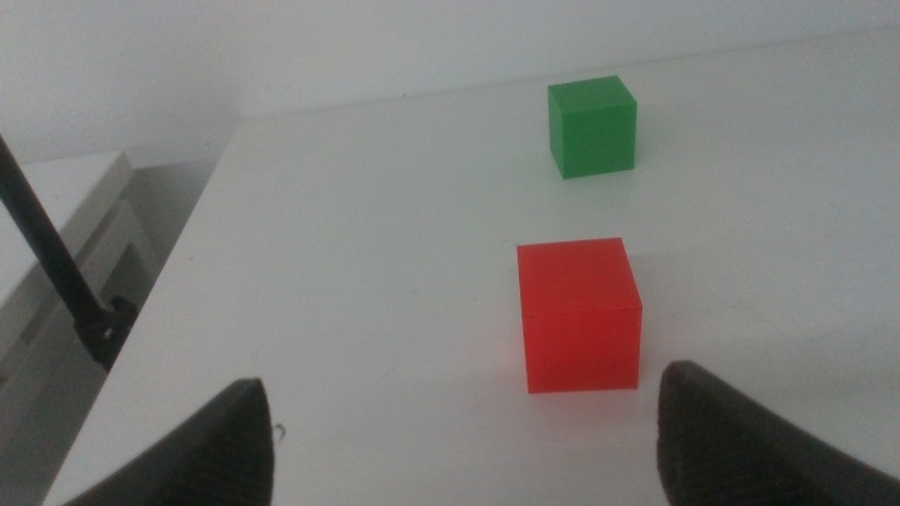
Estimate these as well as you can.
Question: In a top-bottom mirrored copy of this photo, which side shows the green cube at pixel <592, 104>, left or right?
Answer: right

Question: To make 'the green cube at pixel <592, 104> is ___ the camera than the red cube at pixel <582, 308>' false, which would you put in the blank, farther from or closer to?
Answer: closer to

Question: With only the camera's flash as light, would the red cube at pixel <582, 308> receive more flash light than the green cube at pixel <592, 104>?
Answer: yes

